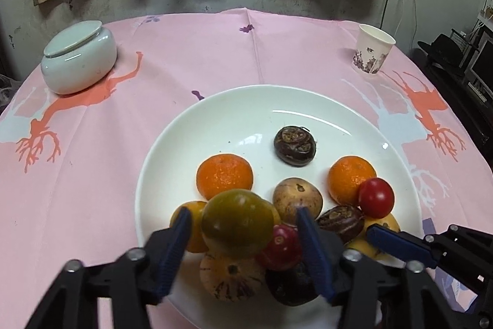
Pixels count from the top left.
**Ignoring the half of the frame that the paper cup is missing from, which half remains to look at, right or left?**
right

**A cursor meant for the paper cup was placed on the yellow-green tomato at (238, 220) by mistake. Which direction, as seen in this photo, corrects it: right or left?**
right

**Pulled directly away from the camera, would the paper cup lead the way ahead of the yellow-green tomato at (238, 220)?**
yes

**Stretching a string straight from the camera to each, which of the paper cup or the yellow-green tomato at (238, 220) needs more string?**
the paper cup

